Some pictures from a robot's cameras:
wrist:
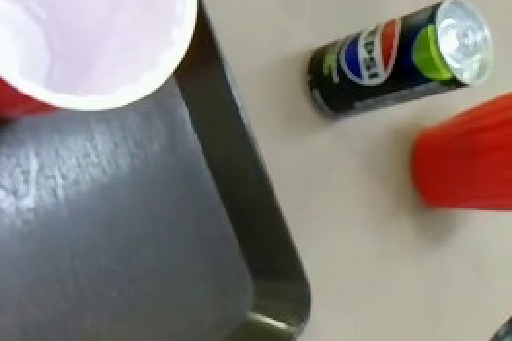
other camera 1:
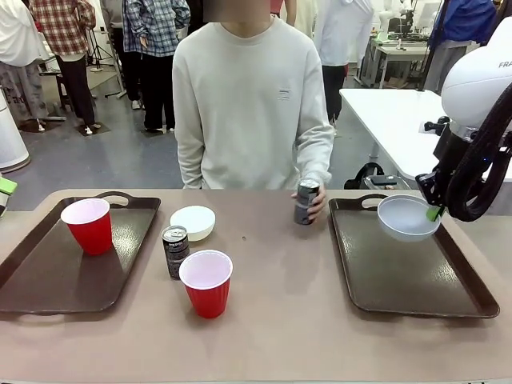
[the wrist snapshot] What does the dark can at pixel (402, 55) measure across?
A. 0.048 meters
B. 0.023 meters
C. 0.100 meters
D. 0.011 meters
A
